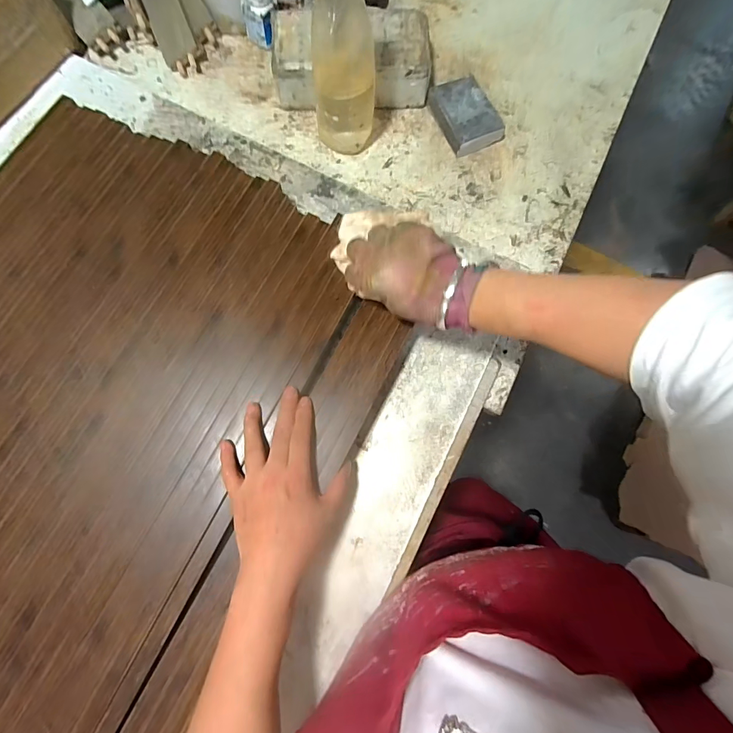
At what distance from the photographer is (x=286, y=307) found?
418 millimetres

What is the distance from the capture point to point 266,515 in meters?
0.334

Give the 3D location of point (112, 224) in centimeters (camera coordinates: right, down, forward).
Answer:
(-28.2, -15.8, 43.5)

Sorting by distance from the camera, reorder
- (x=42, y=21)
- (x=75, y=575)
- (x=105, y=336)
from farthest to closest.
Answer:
(x=42, y=21), (x=105, y=336), (x=75, y=575)

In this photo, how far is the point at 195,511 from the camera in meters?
0.370

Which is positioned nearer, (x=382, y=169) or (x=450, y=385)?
(x=450, y=385)

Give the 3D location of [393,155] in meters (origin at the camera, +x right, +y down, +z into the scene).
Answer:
(0.038, -0.295, 0.545)

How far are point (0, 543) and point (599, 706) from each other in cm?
47.1

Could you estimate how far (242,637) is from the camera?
29.3 cm

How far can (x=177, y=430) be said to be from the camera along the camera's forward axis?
1.266 feet

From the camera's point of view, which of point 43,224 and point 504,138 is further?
point 504,138

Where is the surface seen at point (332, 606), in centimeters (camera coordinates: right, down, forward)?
(-3.4, 23.9, 39.0)

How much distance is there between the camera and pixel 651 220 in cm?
158.6

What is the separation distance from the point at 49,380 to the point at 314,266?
0.291m

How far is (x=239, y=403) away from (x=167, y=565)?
157 millimetres

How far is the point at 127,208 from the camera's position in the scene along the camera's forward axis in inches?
17.34

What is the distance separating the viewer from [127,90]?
0.538 m

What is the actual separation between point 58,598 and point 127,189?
42.1 centimetres

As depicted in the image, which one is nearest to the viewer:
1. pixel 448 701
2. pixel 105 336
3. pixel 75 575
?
pixel 448 701

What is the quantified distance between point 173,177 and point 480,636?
1.718ft

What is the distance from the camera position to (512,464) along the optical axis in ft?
4.309

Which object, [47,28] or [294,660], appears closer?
[294,660]

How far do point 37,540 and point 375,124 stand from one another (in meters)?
0.625
